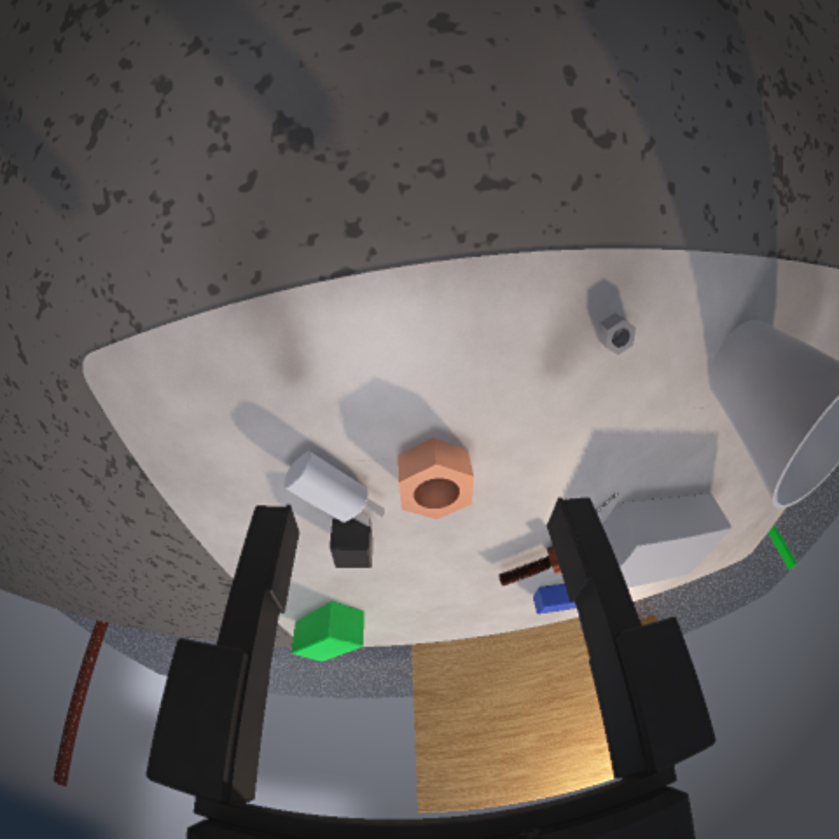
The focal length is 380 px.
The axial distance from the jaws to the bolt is 5.6 centimeters.
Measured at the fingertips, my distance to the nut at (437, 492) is 7.6 centimeters.
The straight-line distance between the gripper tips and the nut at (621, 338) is 12.6 centimeters.
